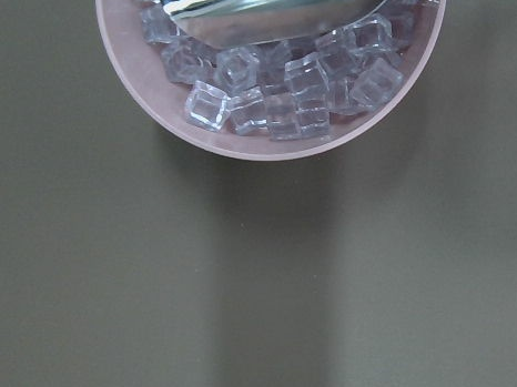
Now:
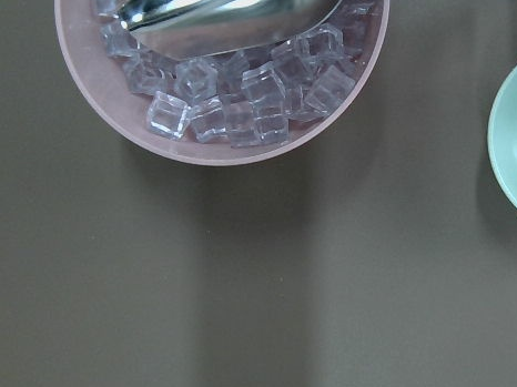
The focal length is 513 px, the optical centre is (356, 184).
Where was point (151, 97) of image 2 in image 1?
[190, 86]
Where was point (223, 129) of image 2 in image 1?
[263, 121]
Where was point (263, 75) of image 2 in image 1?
[307, 67]
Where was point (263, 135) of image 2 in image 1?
[304, 129]
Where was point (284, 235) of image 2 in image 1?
[320, 232]
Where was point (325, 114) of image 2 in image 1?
[370, 109]
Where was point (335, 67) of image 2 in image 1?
[383, 59]
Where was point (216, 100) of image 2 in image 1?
[257, 91]
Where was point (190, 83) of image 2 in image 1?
[231, 73]
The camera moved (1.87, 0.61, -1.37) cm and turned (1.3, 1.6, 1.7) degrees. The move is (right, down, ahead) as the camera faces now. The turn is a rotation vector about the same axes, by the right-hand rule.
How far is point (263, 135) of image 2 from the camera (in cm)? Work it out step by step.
In image 1: (304, 129)
Lens distortion: small
Without the rotation = (304, 129) rotated by (-1.3, -1.6, -1.7) degrees = (288, 142)
Parallax in x = 288 − 263 = 25 px
Pixels from centre = 288 − 356 = -68 px
Depth = (focal length × move right − pixels from centre × move ahead) / parallax = (513 × 1.87 − (-68) × (-1.37)) / 25 = (959.31 − 93.16) / 25 = 866.15 / 25 = 34.6 cm
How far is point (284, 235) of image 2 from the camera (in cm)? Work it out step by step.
In image 1: (320, 232)
Lens distortion: small
Without the rotation = (320, 232) rotated by (-1.3, -1.6, -1.7) degrees = (307, 245)
Parallax in x = 307 − 284 = 23 px
Pixels from centre = 307 − 356 = -49 px
Depth = (focal length × move right − pixels from centre × move ahead) / parallax = (513 × 1.87 − (-49) × (-1.37)) / 23 = (959.31 − 67.13) / 23 = 892.18 / 23 = 38.8 cm
